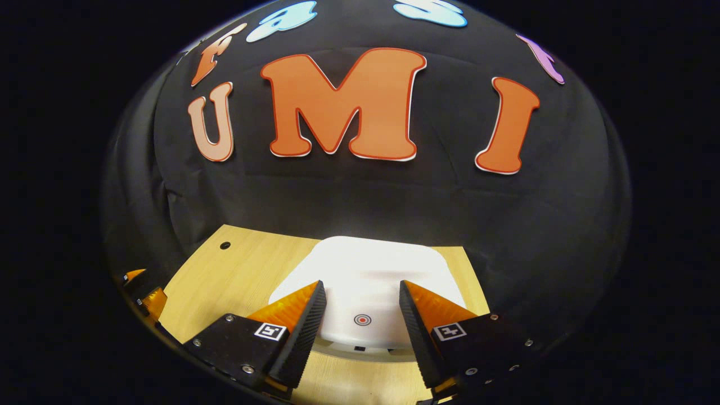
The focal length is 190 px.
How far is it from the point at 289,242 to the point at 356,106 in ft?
1.897

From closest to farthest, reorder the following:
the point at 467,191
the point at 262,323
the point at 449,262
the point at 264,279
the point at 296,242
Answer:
the point at 262,323 → the point at 467,191 → the point at 264,279 → the point at 449,262 → the point at 296,242

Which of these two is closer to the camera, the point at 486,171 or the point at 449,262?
the point at 486,171

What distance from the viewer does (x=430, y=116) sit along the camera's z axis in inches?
12.36

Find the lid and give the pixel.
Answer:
(365, 269)

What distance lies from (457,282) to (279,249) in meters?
0.639

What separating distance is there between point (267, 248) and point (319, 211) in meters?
0.295

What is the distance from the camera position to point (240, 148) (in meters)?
0.427

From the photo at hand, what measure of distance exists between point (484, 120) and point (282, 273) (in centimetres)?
74.3

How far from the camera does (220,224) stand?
28.06 inches

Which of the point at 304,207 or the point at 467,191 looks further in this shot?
the point at 304,207

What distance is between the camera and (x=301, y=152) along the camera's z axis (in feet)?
1.358

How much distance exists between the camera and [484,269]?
1.874 feet

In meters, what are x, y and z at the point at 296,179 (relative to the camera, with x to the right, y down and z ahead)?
(-0.180, -0.091, 0.475)

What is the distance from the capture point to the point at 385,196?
47.2 cm

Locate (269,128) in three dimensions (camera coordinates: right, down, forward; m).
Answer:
(-0.234, -0.228, 0.375)

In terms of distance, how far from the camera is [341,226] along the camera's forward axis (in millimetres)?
579

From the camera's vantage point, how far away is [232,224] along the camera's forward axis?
71.7 cm
